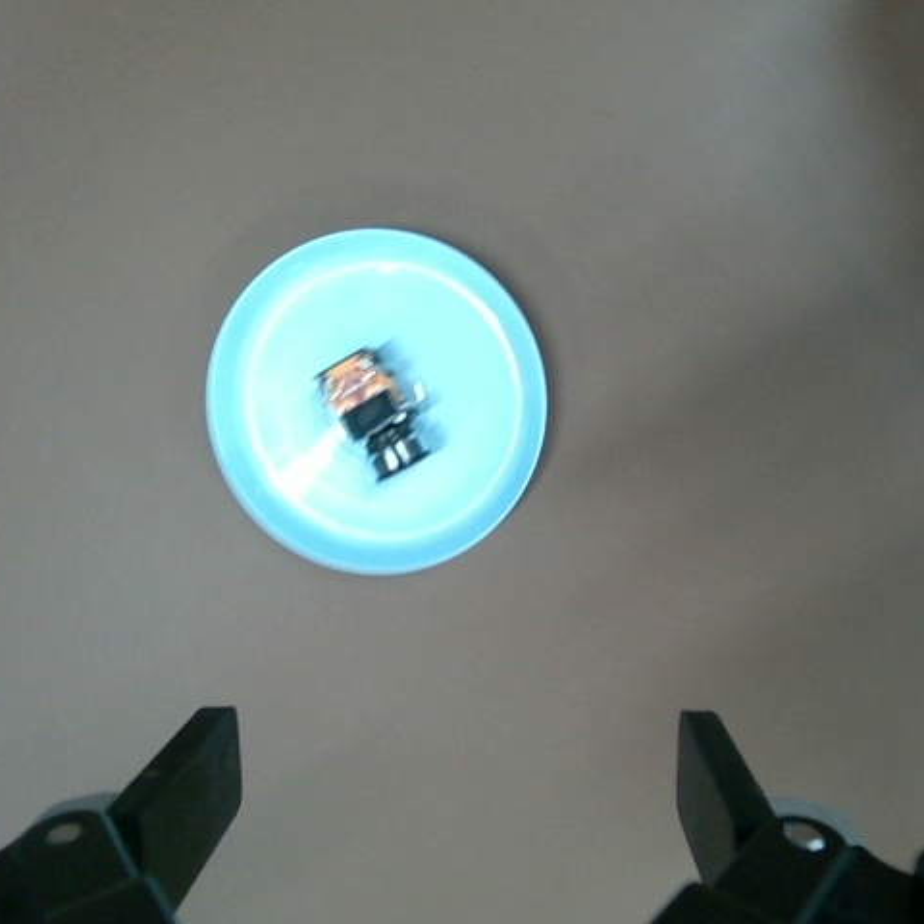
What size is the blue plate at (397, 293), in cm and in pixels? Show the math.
True size ≈ 18.6 cm
Edge pixels: (255, 279), (499, 523)
Size in pixels = √((499 − 255)² + (523 − 279)²) = 345 px
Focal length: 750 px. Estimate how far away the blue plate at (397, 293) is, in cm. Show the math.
Depth = focal length × true size ÷ size in pixels = 750 × 18.6 ÷ 345 = 40.4 cm
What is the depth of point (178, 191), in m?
0.412
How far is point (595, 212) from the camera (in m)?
0.404
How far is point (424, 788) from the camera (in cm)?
45.6
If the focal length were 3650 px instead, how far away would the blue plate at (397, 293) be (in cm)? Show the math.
Depth = focal length × true size ÷ size in pixels = 3650 × 18.6 ÷ 345 = 196.8 cm
